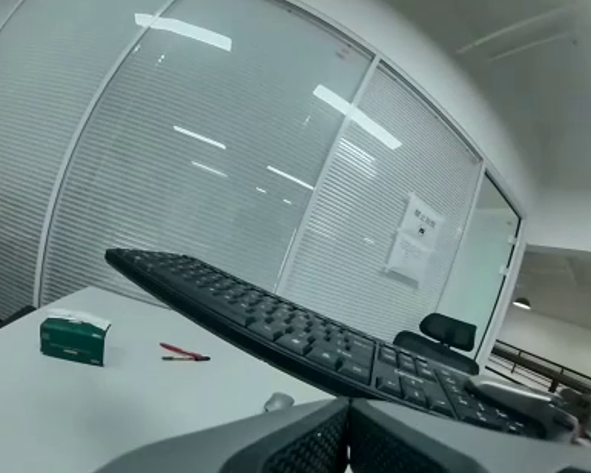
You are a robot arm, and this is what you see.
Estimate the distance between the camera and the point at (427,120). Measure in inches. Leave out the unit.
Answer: 51
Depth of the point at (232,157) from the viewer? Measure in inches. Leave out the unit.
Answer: 40
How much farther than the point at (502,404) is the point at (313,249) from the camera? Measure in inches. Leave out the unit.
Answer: 39
